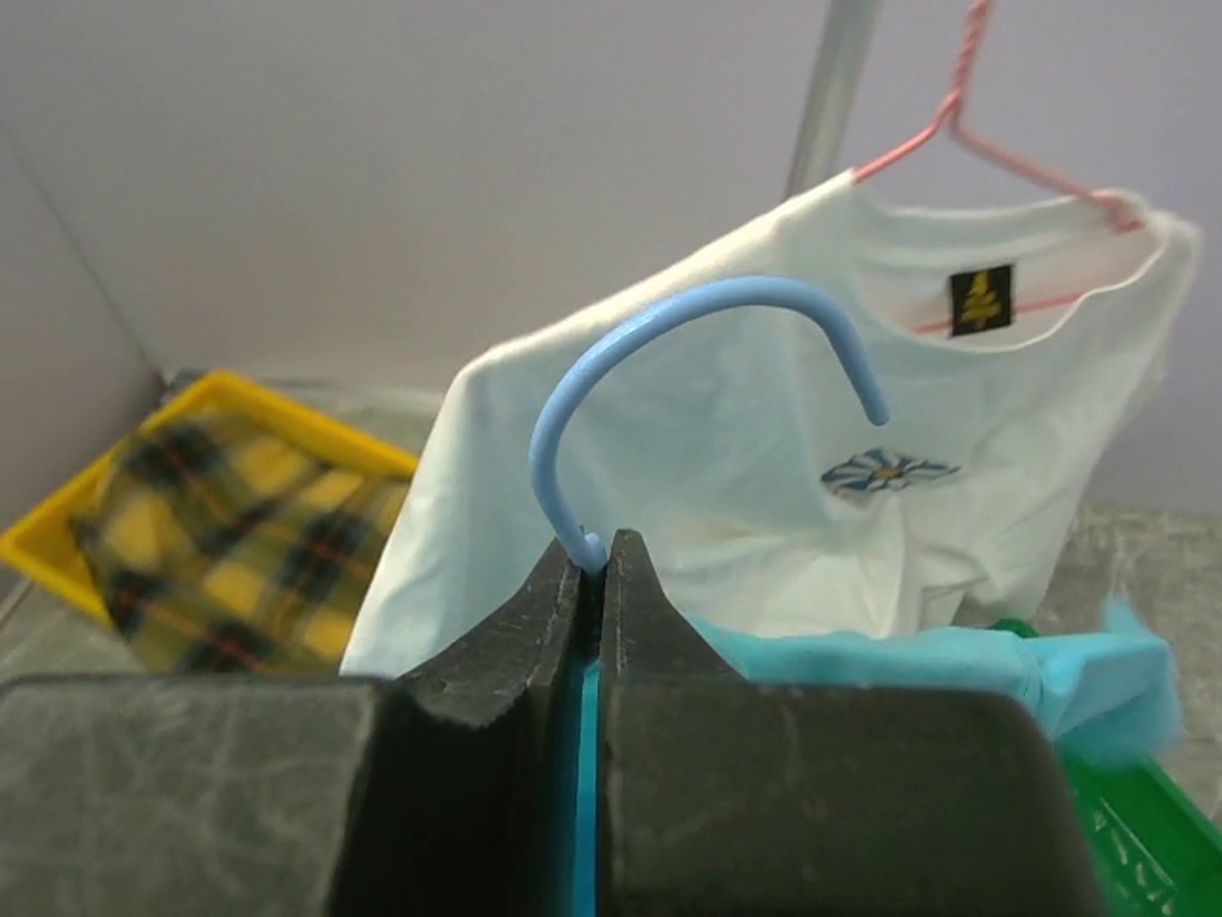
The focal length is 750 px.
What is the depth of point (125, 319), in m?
0.798
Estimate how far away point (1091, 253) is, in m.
0.371
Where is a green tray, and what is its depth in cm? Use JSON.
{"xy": [1156, 851], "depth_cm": 52.7}
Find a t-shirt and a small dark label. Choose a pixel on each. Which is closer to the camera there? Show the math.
T-shirt: at (791, 516), depth ~ 45.9 cm
Small dark label: at (982, 295), depth ~ 37.3 cm
Comparison: 37.3 < 45.9
Answer: small dark label
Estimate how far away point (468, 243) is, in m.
0.664
